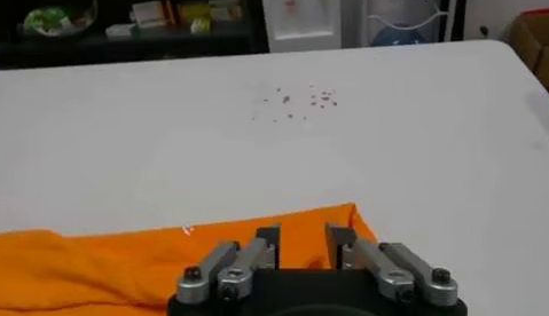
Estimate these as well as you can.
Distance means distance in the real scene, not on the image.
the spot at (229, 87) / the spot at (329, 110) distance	0.17 m
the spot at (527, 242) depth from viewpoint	0.31 m
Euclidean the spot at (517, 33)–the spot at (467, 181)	1.69 m
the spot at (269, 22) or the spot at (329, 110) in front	the spot at (329, 110)
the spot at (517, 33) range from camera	1.65 m
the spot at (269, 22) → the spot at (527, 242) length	1.34 m
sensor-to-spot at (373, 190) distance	0.37 m
